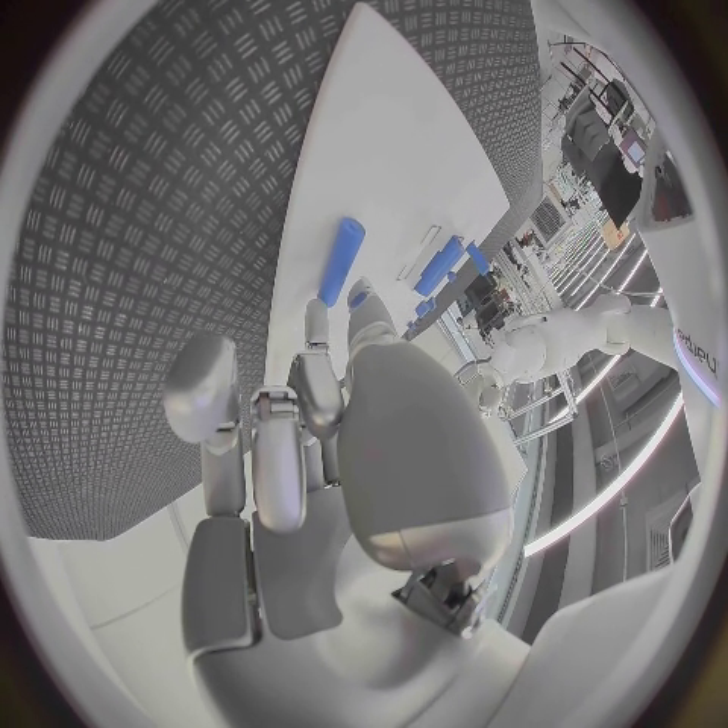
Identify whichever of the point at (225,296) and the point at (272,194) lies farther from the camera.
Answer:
the point at (225,296)
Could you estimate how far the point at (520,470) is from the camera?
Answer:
~106.5 cm
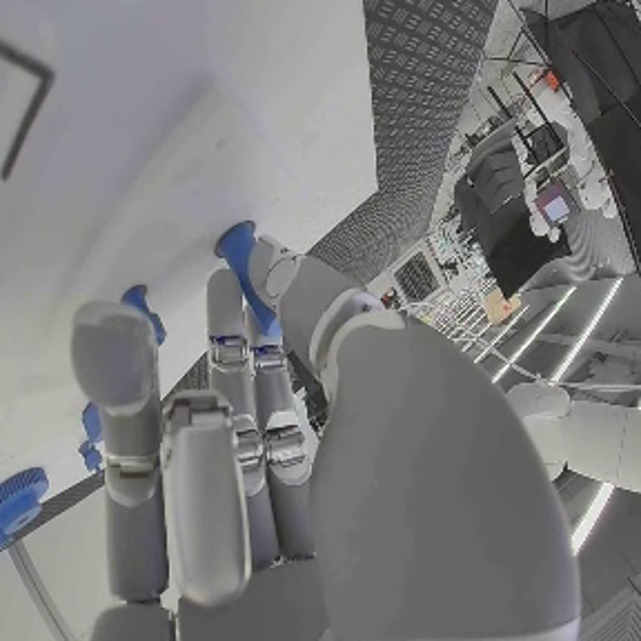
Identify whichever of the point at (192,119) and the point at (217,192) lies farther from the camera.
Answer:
the point at (217,192)
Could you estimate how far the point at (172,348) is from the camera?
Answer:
~18.8 cm
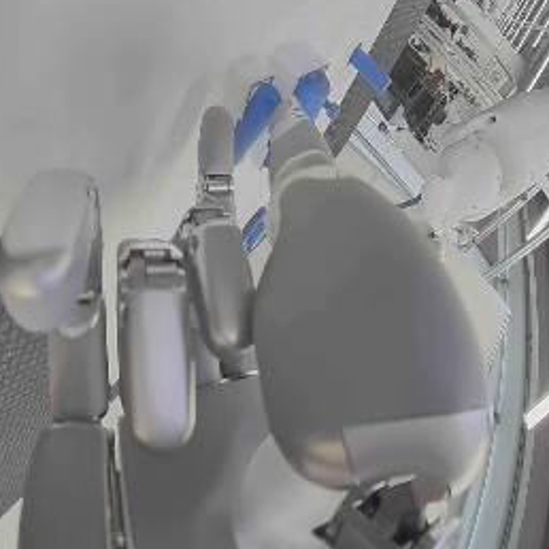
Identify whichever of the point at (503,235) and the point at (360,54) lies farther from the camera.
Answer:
the point at (503,235)
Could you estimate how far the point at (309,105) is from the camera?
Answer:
~14.8 cm
